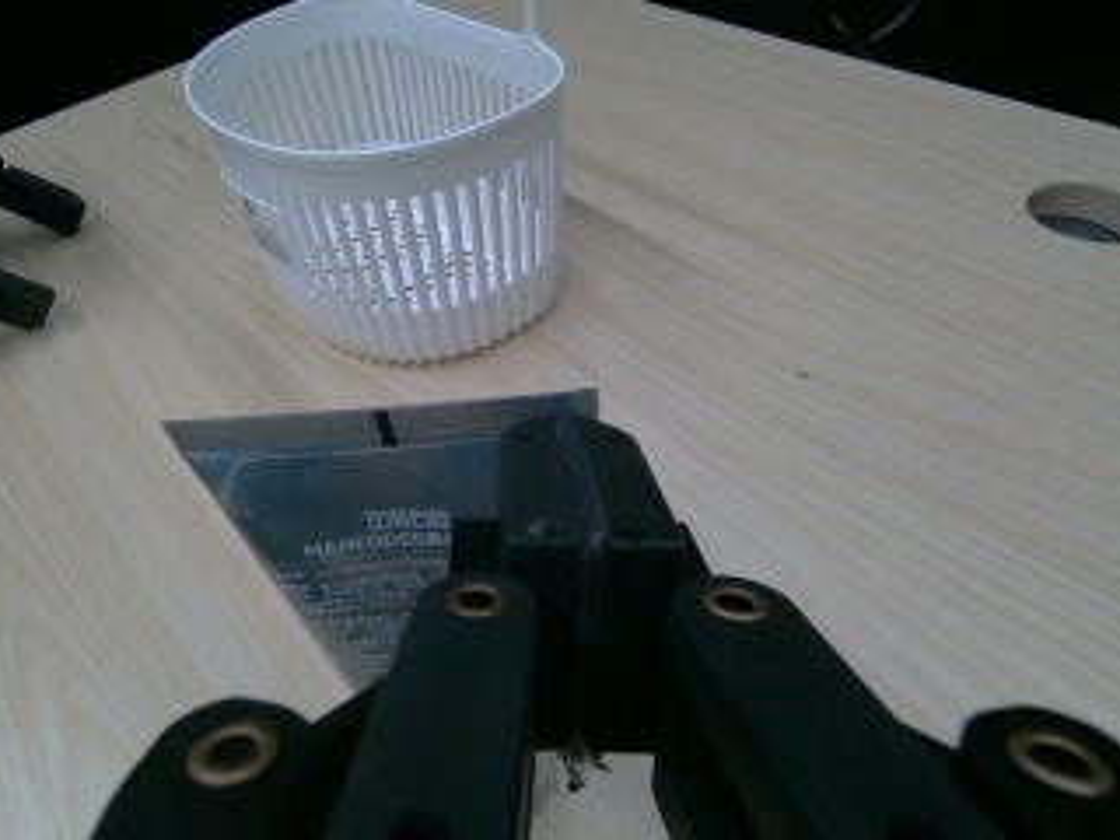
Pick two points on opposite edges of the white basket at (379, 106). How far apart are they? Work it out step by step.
Actual size ≈ 12.6 cm
Edges: (225, 180), (561, 180)
Size in the image = 561 - 225 = 336 px
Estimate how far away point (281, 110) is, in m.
0.357
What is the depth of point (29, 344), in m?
0.361
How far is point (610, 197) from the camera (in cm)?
39.1
